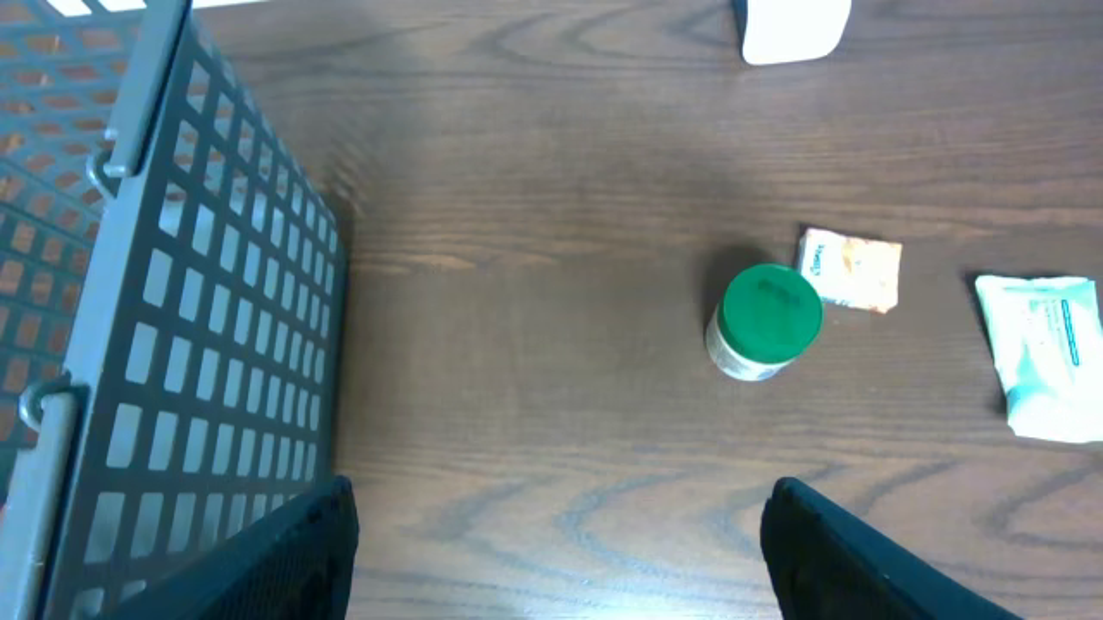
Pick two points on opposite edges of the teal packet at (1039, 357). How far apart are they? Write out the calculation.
Real span ~ 12.1 cm
Edge pixels: (1039, 279), (1039, 438)
Apparent span = 438 - 279 = 159 px
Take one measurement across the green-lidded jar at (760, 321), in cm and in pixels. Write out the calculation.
Real span ~ 6.2 cm
Edge pixels: (728, 289), (796, 357)
Apparent span = sqrt((796 - 728)**2 + (357 - 289)**2) = 96 px
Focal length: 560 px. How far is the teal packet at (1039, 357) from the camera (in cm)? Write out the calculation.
Distance = focal length * real span / apparent span = 560 * 12.1 / 159 = 42.6 cm
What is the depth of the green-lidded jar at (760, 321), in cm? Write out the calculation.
Distance = focal length * real span / apparent span = 560 * 6.2 / 96 = 36.2 cm
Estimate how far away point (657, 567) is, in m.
0.409
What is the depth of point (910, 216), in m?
0.472
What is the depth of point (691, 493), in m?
0.422
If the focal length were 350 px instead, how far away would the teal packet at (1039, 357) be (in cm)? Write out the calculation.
Distance = focal length * real span / apparent span = 350 * 12.1 / 159 = 26.6 cm
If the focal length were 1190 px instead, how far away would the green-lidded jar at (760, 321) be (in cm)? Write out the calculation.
Distance = focal length * real span / apparent span = 1190 * 6.2 / 96 = 76.9 cm
